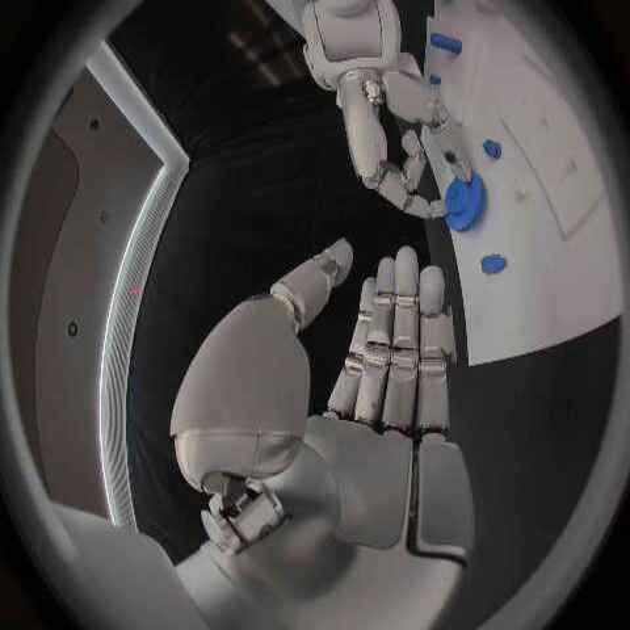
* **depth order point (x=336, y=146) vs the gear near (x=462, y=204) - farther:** point (x=336, y=146)
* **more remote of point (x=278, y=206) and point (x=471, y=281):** point (x=278, y=206)
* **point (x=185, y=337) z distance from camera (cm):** 77
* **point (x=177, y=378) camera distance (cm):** 73
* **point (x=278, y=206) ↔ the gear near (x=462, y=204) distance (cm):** 81
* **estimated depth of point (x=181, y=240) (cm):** 95
